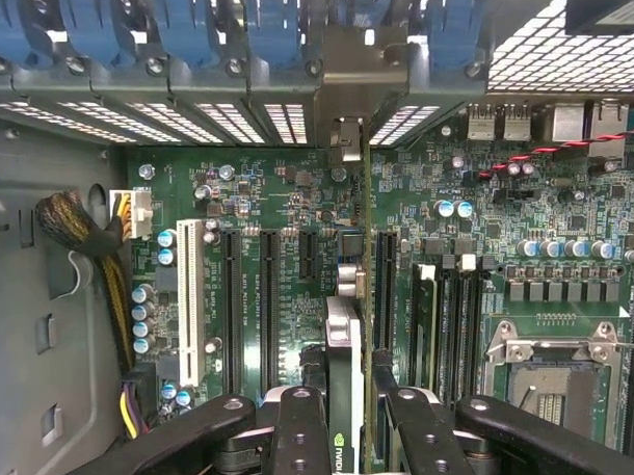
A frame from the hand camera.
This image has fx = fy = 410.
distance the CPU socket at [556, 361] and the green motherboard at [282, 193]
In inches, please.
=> 6.9 in.
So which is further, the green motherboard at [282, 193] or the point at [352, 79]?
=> The green motherboard at [282, 193].
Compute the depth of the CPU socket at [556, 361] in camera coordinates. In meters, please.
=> 0.221 m.
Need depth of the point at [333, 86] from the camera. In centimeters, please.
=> 10.2 cm.
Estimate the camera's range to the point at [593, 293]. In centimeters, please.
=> 21.4 cm.
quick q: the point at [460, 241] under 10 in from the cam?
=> Yes.
